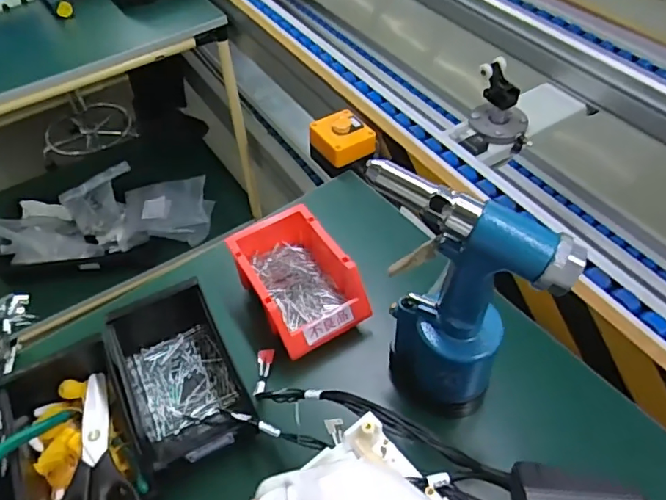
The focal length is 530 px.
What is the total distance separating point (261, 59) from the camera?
3.898 feet

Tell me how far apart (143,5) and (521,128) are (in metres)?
0.911

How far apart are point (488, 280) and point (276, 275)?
0.278 metres

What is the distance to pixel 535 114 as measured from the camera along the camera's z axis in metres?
1.188

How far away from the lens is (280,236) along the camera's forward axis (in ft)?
2.190

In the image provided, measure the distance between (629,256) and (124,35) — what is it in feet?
4.164

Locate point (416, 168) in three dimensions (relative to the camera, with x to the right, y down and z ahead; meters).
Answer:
(0.125, -0.121, 0.790)

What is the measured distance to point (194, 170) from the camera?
212.6 cm

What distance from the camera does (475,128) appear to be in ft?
3.328

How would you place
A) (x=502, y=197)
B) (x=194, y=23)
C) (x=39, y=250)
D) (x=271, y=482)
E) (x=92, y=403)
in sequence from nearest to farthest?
(x=271, y=482) → (x=92, y=403) → (x=502, y=197) → (x=194, y=23) → (x=39, y=250)

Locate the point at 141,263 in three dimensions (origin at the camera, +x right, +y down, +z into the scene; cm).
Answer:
(-57.9, 4.2, 160.2)

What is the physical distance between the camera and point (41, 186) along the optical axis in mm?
2167

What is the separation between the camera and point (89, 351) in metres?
0.595

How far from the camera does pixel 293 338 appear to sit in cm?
57.1

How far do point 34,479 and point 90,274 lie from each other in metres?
1.171

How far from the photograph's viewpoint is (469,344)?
0.482 m

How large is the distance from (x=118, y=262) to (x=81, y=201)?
0.672 feet

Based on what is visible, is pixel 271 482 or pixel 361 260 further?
pixel 361 260

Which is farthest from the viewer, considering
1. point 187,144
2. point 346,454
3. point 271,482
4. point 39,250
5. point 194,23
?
point 187,144

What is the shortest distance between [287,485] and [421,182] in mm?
222

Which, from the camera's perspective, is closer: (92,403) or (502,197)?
(92,403)

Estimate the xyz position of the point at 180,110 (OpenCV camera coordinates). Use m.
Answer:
(-0.596, -0.543, 2.060)

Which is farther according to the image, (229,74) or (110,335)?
(229,74)
